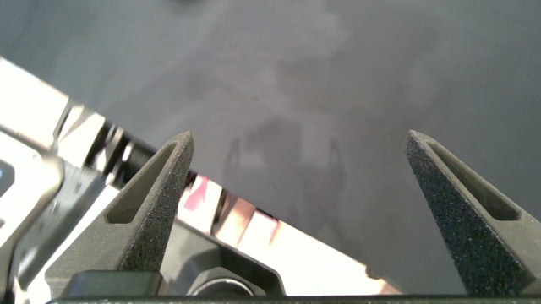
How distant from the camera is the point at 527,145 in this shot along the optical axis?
29.9cm

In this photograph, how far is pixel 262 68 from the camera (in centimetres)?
28.8

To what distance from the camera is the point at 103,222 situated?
0.075 meters

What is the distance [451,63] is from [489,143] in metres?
0.097

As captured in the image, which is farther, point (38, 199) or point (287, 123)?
point (38, 199)

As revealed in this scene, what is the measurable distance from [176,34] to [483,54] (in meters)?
0.321

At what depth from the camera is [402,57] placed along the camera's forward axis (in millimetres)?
285

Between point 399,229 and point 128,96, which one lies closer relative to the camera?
point 128,96

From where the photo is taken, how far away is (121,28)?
28.4cm

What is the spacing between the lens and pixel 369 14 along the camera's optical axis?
279mm

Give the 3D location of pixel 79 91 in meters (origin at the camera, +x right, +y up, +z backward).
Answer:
(-0.209, 0.066, -0.293)

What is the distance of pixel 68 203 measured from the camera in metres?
0.356

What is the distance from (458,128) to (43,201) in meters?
0.502

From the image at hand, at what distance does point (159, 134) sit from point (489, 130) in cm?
36.0

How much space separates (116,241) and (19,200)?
1.265 ft

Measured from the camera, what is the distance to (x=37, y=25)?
0.934 feet

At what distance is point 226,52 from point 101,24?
0.435 ft

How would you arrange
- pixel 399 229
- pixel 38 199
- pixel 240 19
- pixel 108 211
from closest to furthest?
1. pixel 108 211
2. pixel 240 19
3. pixel 399 229
4. pixel 38 199

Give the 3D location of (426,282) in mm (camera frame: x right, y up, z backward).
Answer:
(182, -156, -326)

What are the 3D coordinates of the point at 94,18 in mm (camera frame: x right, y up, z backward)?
(-187, 140, -283)

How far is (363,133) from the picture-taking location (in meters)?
0.298

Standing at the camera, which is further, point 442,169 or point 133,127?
point 133,127

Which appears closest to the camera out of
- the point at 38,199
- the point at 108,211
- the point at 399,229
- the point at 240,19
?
the point at 108,211
